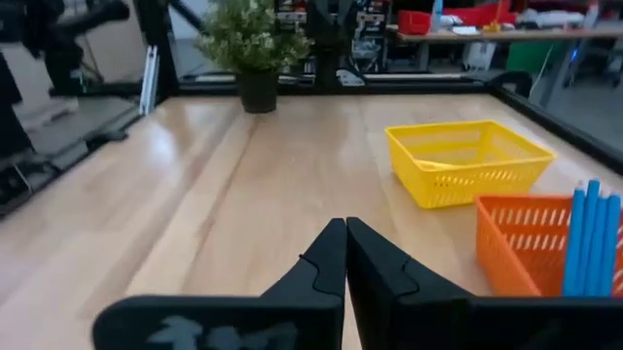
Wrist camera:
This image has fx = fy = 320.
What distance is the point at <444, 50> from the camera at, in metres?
About 4.658 metres
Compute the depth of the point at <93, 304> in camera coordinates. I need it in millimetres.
About 242 millimetres
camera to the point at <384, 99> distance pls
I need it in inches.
About 26.5 inches
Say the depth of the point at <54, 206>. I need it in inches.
About 14.0 inches
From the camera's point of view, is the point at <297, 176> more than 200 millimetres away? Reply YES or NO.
YES
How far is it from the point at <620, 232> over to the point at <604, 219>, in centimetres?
About 1.8 centimetres
